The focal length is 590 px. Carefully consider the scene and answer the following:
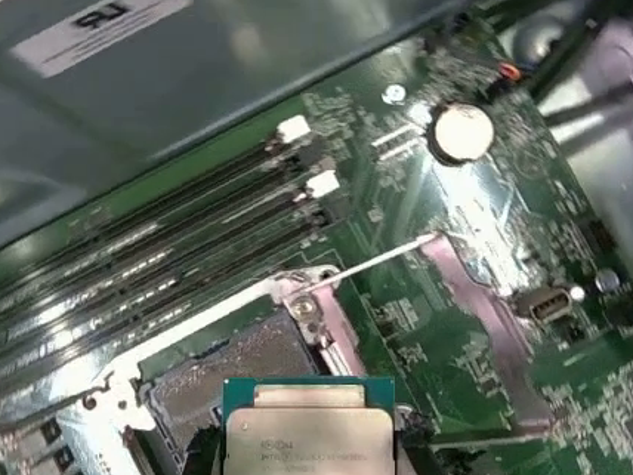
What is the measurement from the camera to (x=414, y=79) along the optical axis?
21.4 cm

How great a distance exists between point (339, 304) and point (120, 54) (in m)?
0.121

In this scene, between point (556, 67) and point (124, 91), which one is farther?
point (556, 67)

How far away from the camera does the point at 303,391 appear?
0.156m

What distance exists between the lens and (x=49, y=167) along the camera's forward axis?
0.153m

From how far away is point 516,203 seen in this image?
0.709 ft

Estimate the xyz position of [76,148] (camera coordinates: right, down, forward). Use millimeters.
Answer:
(-64, -23, 150)

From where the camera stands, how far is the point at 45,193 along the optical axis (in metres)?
0.175

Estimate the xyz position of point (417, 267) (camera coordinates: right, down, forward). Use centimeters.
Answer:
(3.6, 1.0, 21.3)

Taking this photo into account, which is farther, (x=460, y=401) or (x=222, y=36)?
(x=460, y=401)

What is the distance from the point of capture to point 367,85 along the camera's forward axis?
0.213m

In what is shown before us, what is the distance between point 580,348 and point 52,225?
7.62 inches

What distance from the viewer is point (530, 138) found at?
21.7 cm

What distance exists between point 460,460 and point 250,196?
11.5 cm

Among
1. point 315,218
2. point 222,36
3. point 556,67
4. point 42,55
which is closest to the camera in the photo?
point 42,55

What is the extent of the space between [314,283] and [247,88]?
70mm

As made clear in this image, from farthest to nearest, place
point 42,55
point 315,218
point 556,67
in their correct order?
1. point 556,67
2. point 315,218
3. point 42,55

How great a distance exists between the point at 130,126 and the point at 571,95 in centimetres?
17.2

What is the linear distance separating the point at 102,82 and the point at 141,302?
0.103 meters

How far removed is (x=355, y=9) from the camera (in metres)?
0.162

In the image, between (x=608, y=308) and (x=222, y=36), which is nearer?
(x=222, y=36)

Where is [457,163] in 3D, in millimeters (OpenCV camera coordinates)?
(50, -27, 214)

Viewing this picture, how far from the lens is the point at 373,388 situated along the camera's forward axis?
6.26 inches
